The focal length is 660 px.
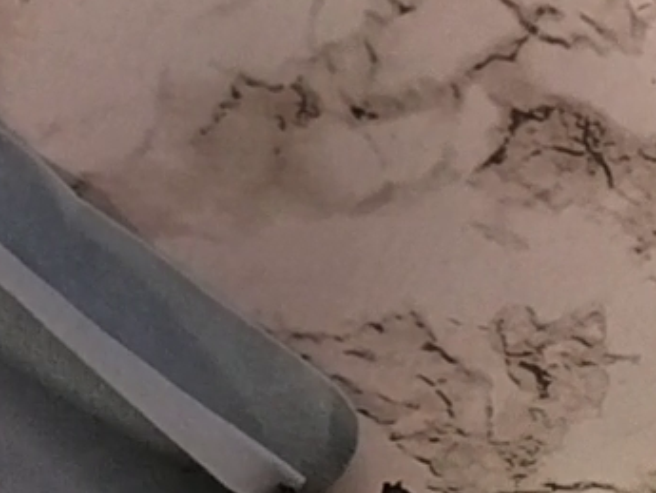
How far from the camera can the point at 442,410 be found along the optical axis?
0.10 metres

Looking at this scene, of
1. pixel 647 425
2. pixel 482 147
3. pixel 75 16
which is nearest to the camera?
pixel 75 16

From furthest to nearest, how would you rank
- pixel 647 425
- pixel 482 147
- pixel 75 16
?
pixel 647 425, pixel 482 147, pixel 75 16

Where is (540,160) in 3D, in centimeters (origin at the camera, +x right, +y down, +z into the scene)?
(3.3, -1.3, 9.8)

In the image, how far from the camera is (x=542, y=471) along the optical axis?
4.52 inches

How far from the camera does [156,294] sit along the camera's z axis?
0.275 feet

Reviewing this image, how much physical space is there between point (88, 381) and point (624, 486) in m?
0.11

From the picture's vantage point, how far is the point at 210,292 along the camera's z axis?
0.09 metres

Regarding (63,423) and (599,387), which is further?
(599,387)

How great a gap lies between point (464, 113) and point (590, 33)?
2.7 cm

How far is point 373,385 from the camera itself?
3.87 inches

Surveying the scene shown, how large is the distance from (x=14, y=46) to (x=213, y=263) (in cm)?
3.8

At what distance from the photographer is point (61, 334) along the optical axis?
0.266 ft

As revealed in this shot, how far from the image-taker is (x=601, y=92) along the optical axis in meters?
0.10

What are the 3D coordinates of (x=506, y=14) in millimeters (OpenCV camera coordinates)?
(26, -34, 90)

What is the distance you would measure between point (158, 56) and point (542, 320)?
0.239 ft

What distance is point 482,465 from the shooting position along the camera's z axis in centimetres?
10.9

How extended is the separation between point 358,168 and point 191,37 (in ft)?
0.09

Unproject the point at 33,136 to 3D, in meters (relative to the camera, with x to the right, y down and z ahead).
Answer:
(-0.037, -0.013, 0.075)

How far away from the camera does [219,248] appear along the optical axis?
0.09m

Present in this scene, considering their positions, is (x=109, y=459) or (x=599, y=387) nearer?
(x=109, y=459)

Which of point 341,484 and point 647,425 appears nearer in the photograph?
point 341,484

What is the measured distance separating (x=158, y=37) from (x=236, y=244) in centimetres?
2.9
